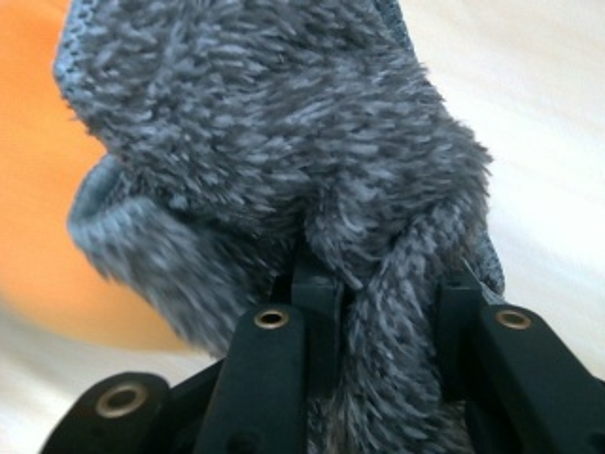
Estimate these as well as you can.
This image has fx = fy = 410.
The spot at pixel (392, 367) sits 75 millimetres from the camera.
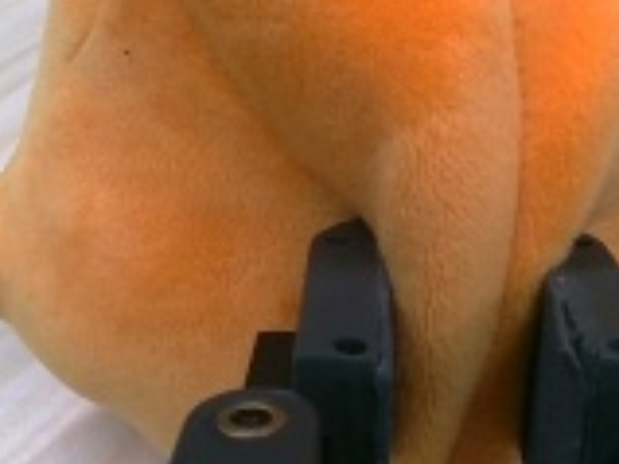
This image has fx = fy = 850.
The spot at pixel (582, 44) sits 86 millimetres from the camera.
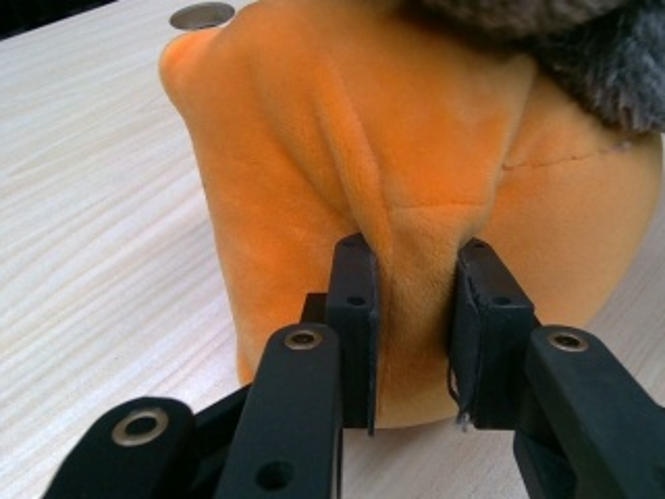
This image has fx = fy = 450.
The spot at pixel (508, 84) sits 108 millimetres from the camera.
